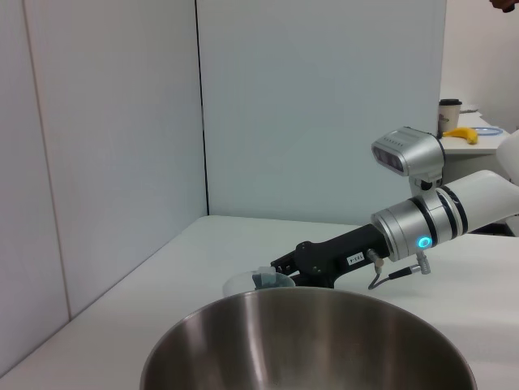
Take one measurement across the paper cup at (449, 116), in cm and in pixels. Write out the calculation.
True size ≈ 11.4 cm
Edges: (449, 130), (450, 99)
Apparent size = √((450 − 449)² + (130 − 99)²) = 31 px
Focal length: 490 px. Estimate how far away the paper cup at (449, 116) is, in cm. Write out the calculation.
Depth = focal length × true size ÷ apparent size = 490 × 11.4 ÷ 31 = 180.2 cm
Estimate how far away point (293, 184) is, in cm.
87.1
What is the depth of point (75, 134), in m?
0.557
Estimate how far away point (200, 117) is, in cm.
88.0
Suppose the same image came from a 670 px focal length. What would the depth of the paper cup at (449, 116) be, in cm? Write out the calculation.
Depth = focal length × true size ÷ apparent size = 670 × 11.4 ÷ 31 = 246.4 cm
